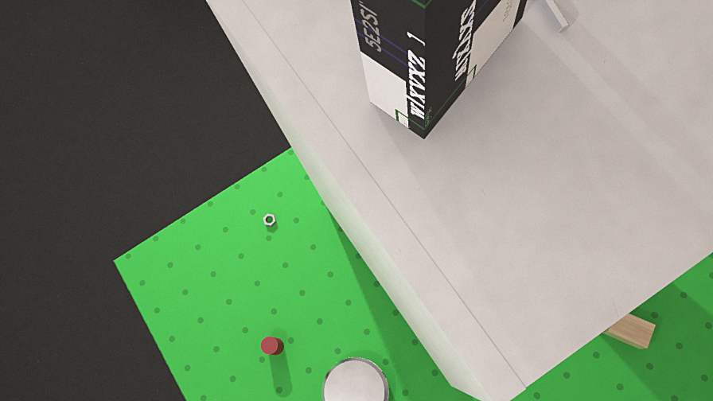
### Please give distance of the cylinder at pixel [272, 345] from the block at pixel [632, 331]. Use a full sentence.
The direct distance between the cylinder at pixel [272, 345] and the block at pixel [632, 331] works out to 45.6 cm.

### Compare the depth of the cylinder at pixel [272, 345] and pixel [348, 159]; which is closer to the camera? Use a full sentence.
Comparing how far the cylinder at pixel [272, 345] and pixel [348, 159] are from the camera, the nearer is pixel [348, 159].

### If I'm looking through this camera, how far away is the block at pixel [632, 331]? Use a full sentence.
The camera sees the block at pixel [632, 331] at a depth of 77.7 cm.

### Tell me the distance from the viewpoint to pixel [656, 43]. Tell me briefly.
Along the camera's viewing axis, pixel [656, 43] is 34.5 cm out.

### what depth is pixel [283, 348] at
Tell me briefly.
The distance between the lens and pixel [283, 348] is 84.3 cm.

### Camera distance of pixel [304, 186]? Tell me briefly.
The range from the camera to pixel [304, 186] is 90.3 cm.

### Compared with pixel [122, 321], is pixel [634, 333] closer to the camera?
Yes

